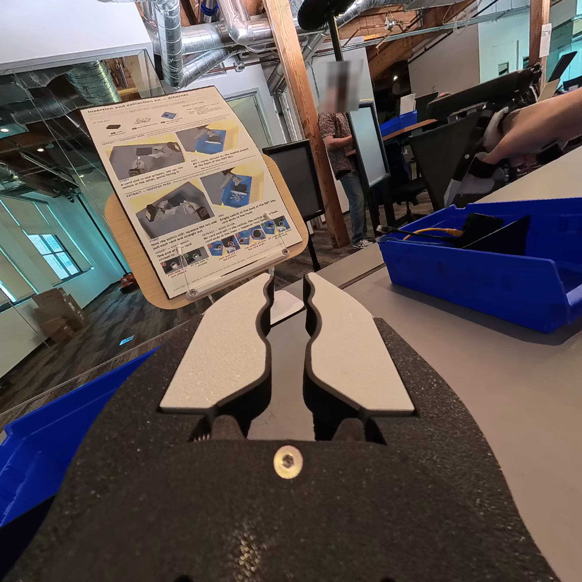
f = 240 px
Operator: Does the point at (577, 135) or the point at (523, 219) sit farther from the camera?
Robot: The point at (523, 219)
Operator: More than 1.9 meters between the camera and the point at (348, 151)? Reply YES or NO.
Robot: YES
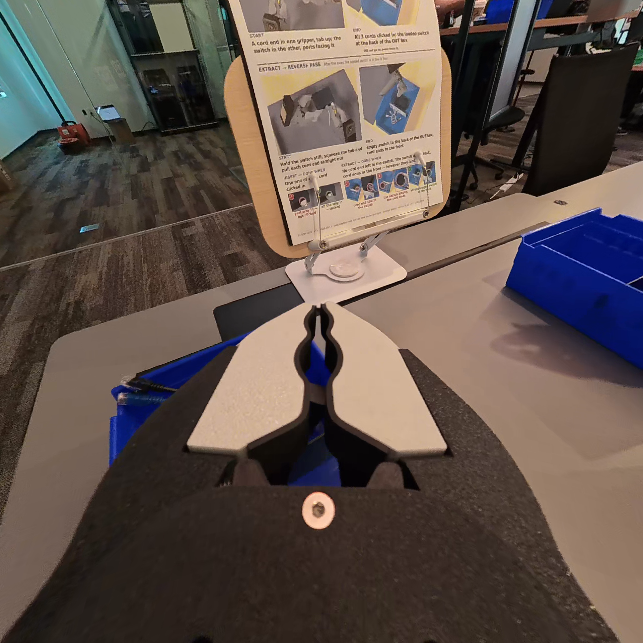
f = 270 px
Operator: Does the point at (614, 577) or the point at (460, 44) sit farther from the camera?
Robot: The point at (460, 44)
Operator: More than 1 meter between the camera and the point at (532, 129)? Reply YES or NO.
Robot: YES
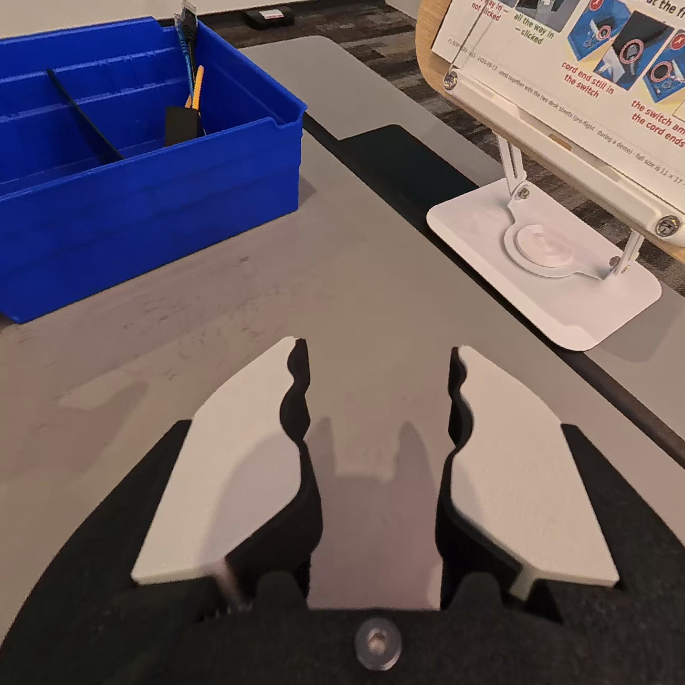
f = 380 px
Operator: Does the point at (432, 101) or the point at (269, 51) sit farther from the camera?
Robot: The point at (432, 101)
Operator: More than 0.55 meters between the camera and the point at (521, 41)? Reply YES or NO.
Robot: NO
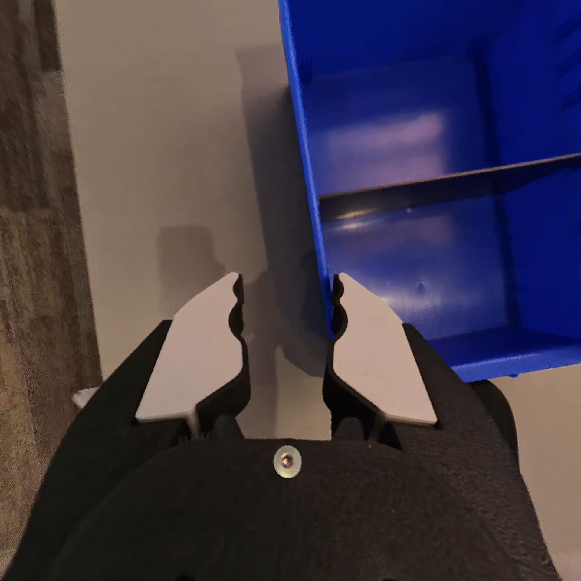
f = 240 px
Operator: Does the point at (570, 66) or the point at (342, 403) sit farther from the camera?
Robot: The point at (570, 66)
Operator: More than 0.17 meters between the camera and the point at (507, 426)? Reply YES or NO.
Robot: YES
